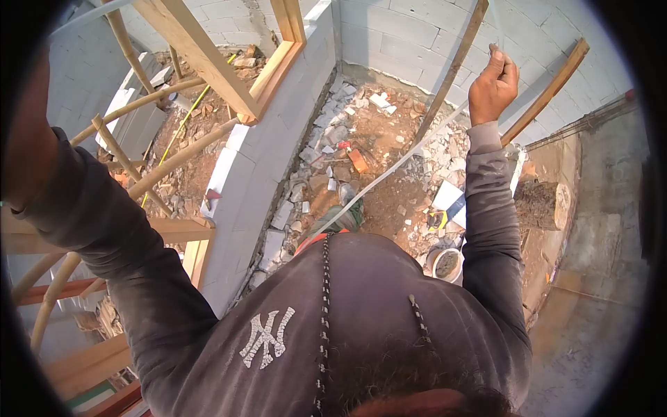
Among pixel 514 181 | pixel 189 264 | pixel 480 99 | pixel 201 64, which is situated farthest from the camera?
pixel 514 181

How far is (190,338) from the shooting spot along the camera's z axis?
16.8 cm

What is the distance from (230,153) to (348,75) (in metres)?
1.327

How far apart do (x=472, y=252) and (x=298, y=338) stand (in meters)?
0.339

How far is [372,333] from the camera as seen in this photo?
0.552 feet

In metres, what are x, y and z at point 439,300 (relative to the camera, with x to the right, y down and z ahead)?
(0.130, 0.108, 0.213)

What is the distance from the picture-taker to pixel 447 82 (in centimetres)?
72.2

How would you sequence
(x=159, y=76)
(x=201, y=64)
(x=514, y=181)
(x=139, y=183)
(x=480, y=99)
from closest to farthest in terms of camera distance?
(x=480, y=99), (x=201, y=64), (x=139, y=183), (x=514, y=181), (x=159, y=76)

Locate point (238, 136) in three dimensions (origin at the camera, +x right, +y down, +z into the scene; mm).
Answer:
(-360, -289, 763)

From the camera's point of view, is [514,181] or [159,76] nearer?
[514,181]

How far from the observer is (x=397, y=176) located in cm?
139.6

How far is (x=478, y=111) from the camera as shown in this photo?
0.252 m

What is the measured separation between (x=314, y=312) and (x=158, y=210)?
213.7 centimetres

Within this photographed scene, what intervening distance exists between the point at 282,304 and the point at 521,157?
6.906 feet

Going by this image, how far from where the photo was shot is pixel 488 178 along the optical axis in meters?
0.282

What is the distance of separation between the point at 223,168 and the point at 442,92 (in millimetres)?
1010

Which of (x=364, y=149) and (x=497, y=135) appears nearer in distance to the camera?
(x=497, y=135)

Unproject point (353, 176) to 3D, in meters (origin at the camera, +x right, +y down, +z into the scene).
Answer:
(0.163, -0.220, 1.420)

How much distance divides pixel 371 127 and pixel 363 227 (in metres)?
0.759

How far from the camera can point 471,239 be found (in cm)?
34.6

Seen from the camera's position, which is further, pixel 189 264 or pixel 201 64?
pixel 189 264

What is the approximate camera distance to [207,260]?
29.96 inches

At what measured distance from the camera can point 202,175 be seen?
1465 mm
